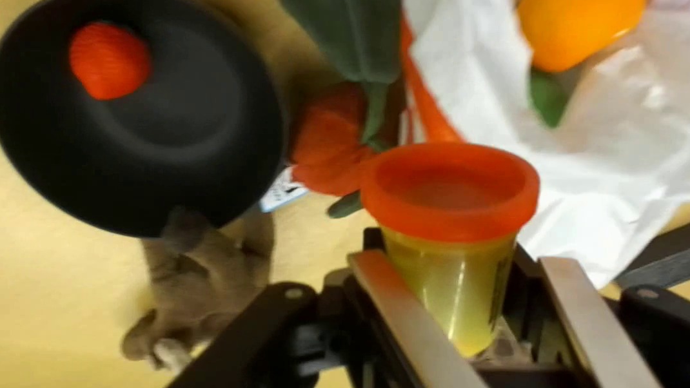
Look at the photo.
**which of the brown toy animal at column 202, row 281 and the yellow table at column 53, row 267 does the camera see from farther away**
the yellow table

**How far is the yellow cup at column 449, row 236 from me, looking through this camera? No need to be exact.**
11 centimeters

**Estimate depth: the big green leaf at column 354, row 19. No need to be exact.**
29 centimeters

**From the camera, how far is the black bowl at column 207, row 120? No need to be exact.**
36 centimeters

